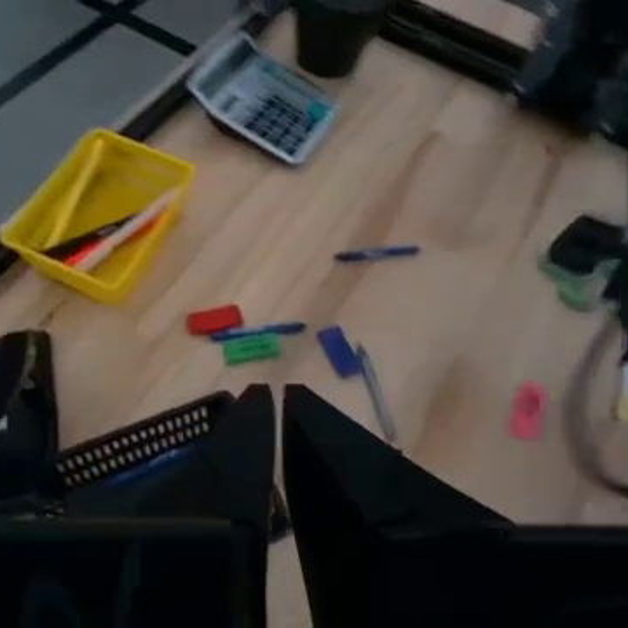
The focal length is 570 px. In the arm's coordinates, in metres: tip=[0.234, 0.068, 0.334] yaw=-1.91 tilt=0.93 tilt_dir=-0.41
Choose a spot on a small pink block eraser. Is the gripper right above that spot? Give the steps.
Small pink block eraser: at (527, 424)
Spot straight below the gripper: (208, 610)
Error right in the picture ≈ 0.269 m
Error up in the picture ≈ 0.142 m
Picture right, in the arm's axes = (cos(yaw), sin(yaw)) = (cos(-1.91), sin(-1.91)) = (-0.333, -0.943)
Picture up, in the arm's axes = (-sin(yaw), cos(yaw)) = (0.943, -0.333)
Move = error right × picture right + error up × picture up = 0.269 × (-0.333, -0.943) + 0.142 × (0.943, -0.333) = (0.044, -0.301) m
Target = tip + move = (0.234, 0.068) + (0.044, -0.301) = (0.278, -0.233) m
Distance to move = √(0.044² + (-0.301)²) = 0.304 m
Lined up (within 0.02 m)? 0.304 ≥ 0.02, so no
